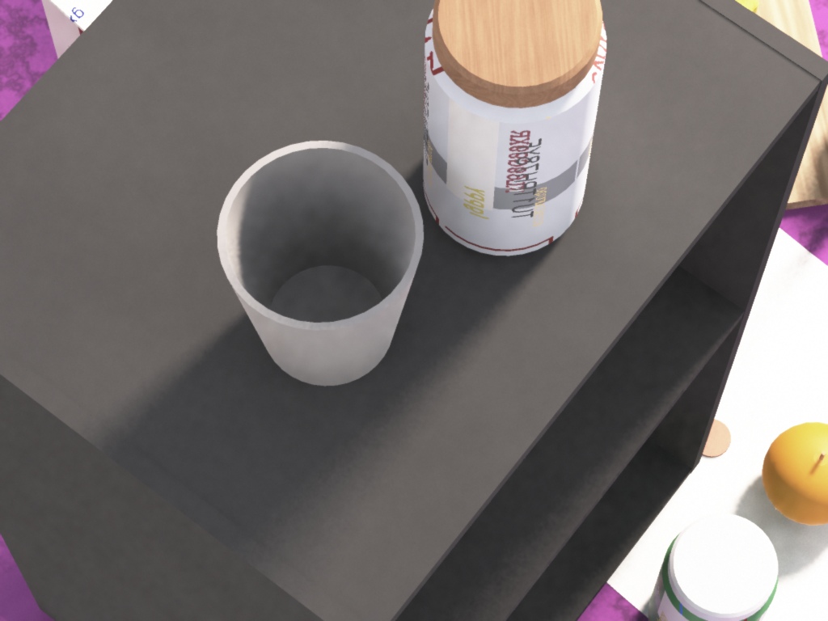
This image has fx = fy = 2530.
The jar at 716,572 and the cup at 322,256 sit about 0.472m from each other.
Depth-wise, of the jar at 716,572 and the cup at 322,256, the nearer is the cup.
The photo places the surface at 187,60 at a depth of 1.060m.
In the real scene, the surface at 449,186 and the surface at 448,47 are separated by 0.095m, point to point.
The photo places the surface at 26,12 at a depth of 1.668m.
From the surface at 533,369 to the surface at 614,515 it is 0.536m.
